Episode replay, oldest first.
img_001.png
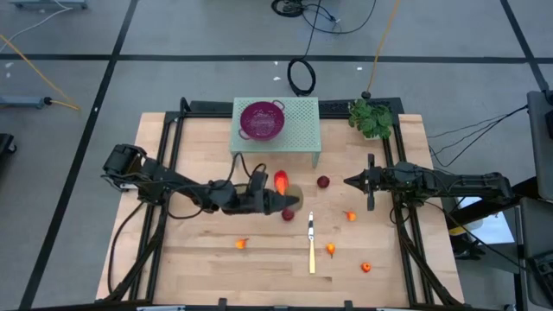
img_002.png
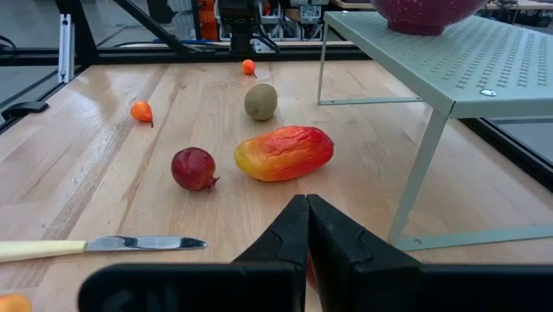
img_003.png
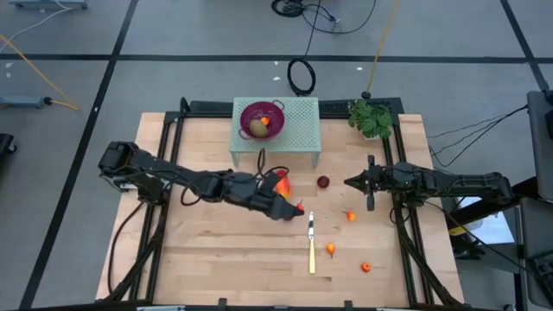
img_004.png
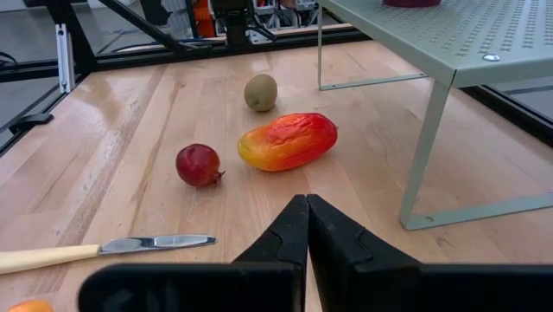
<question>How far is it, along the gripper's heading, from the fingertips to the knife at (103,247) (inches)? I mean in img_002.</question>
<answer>Approx. 4.5 inches.</answer>
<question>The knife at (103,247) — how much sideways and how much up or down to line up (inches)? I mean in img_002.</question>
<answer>6.8 inches left and 4.5 inches down.</answer>
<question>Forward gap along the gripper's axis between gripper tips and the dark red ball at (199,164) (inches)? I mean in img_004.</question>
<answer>Approx. 7.3 inches.</answer>
